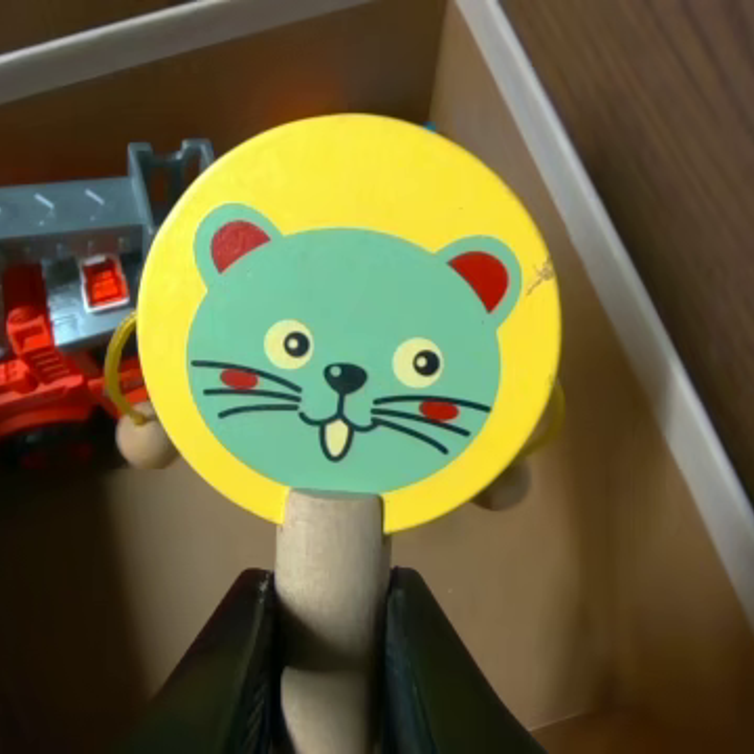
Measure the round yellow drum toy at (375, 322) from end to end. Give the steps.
Actual size ≈ 5.2 cm
Edge pixels: (139, 305), (560, 337)
Apparent size = √((560 - 139)² + (337 - 305)²) = 422 px
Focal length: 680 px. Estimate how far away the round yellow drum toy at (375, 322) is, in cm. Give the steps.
Distance from the camera = focal length × actual size / apparent size = 680 × 5.2 / 422 = 8.4 cm
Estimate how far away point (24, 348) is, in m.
0.168
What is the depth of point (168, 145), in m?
0.184
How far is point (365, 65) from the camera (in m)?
0.178
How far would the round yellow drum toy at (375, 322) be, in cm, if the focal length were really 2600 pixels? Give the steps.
Distance from the camera = focal length × actual size / apparent size = 2600 × 5.2 / 422 = 32.0 cm
